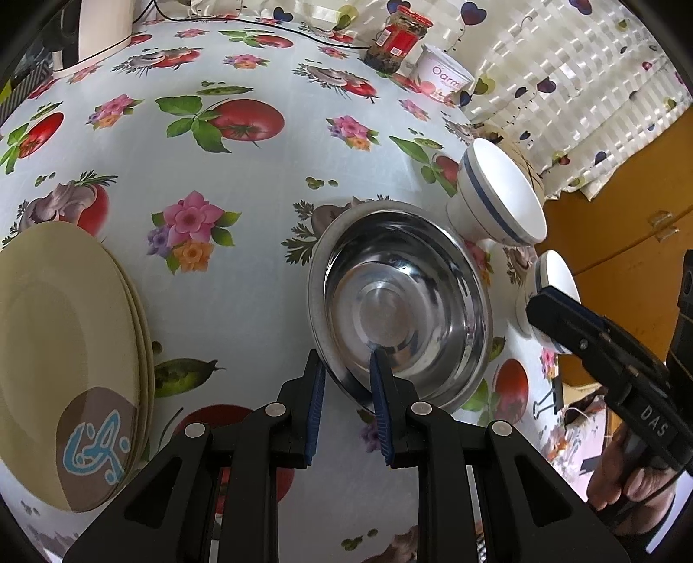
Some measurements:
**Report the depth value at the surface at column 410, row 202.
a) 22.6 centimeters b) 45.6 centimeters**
a) 22.6 centimeters

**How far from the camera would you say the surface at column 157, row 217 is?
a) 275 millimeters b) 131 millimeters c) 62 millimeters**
b) 131 millimeters

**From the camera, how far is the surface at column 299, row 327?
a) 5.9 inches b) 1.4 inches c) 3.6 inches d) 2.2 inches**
a) 5.9 inches

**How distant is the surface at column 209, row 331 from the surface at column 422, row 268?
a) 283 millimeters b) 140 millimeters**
b) 140 millimeters

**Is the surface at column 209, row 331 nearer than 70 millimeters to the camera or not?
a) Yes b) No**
b) No

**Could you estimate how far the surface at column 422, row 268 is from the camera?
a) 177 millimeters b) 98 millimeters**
a) 177 millimeters

